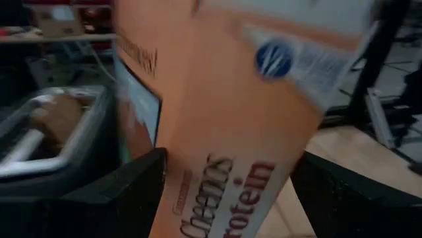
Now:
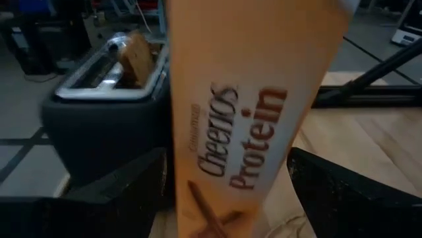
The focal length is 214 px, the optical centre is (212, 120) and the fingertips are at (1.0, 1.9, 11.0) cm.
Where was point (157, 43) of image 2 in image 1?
[88, 97]
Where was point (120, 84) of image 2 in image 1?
[41, 151]
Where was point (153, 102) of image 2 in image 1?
[74, 167]
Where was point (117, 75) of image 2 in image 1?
[31, 144]
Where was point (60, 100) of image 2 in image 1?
out of view
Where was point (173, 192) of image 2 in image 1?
out of view
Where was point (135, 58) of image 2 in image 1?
[57, 120]
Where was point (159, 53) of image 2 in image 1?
[90, 107]
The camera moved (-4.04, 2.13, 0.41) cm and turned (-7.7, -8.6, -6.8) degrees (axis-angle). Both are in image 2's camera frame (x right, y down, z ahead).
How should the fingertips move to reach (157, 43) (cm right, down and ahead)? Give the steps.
Match in image 1: (88, 97)
Lens distortion: small
Without the rotation = (88, 97) rotated by (7.7, 8.6, 6.8) degrees = (130, 58)
Disparity in x = 130 - 157 = -27 px
Pixels from centre = 130 - 212 = -82 px
Depth = (focal length * move right - pixels from centre * move ahead) / disparity = (214 * (-4.04) - (-82) * 0.41) / (-27) = (-864.56 - (-33.62)) / (-27) = -830.94 / (-27) = 30.8 cm
Right of the camera = (x - centre x) * depth / focal length = (157 - 212) * 30.8 / 214 = -7.9 cm
Down from the camera = (y - centre y) * depth / focal length = (43 - 120) * 30.8 / 214 = -11.1 cm
From the fingertips = (right, down, depth) - fingertips = (-7.9, -11.1, 30.8) - (1.0, 1.9, 11.0) = (-8.9, -13.0, 19.8) cm
Between the fingers? no
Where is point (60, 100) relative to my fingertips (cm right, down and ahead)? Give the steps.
Match in image 1: out of view, so can't triangulate
Estimated depth ~ 19.7 cm
Right of the camera = (x - centre x) * depth / focal length = (60 - 212) * 19.7 / 214 = -14.0 cm
Down from the camera = (y - centre y) * depth / focal length = (100 - 120) * 19.7 / 214 = -1.8 cm
From the fingertips = (right, down, depth) - fingertips = (-14.0, -1.8, 19.7) - (1.0, 1.9, 11.0) = (-15.0, -3.7, 8.7) cm
Between the fingers? no
